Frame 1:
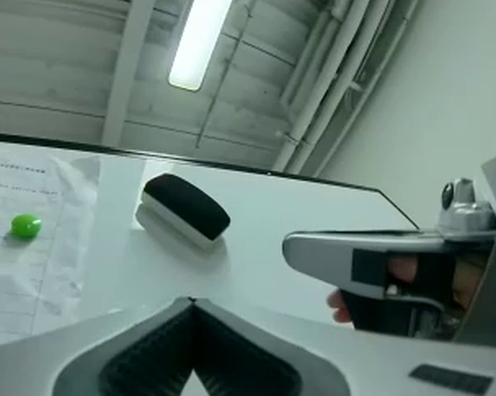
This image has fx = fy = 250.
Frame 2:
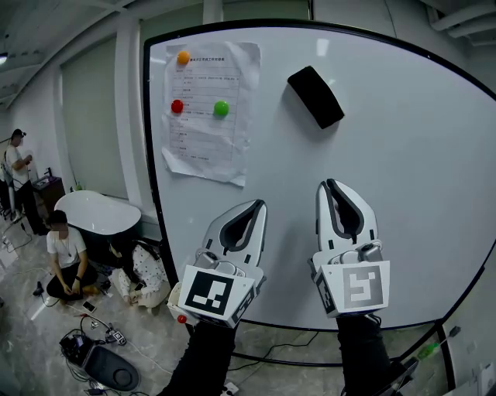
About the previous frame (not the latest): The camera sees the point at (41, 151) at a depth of 0.269 m.
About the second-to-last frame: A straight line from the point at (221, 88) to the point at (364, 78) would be 1.077 m long.
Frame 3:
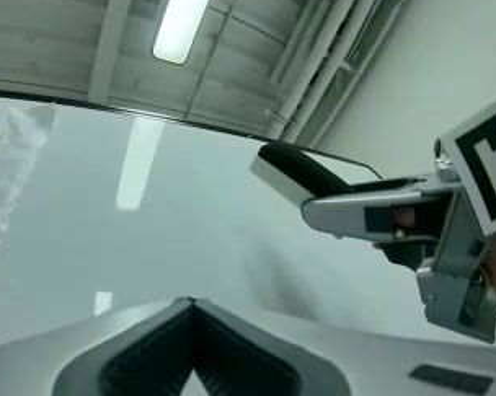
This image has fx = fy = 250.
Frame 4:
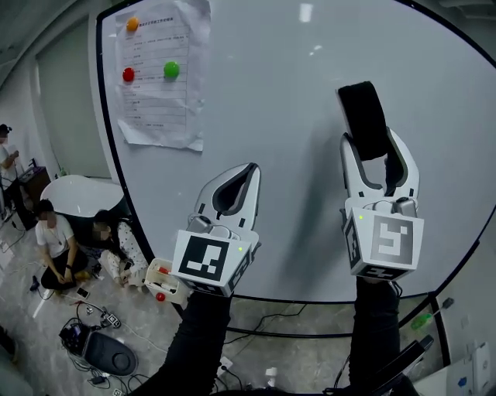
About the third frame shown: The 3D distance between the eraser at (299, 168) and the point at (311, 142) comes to 1.864 m.
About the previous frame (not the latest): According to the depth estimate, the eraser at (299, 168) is 0.225 m from the camera.
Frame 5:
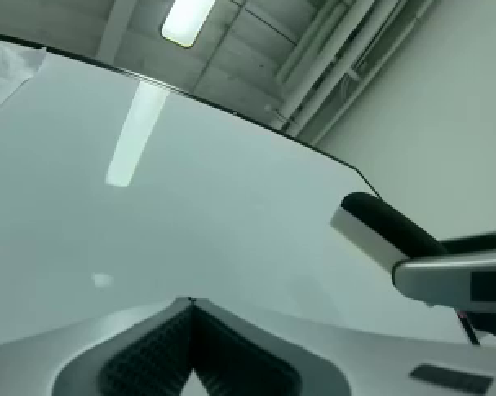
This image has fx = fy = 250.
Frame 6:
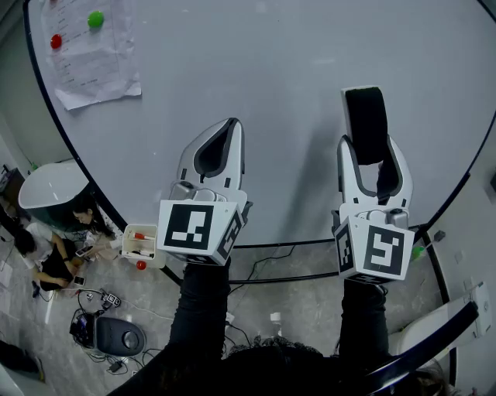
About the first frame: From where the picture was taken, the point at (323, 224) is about 0.486 m away.
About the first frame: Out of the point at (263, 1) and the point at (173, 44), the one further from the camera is the point at (263, 1).
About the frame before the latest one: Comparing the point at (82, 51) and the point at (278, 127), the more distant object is the point at (278, 127).
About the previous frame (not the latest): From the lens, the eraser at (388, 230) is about 0.190 m away.
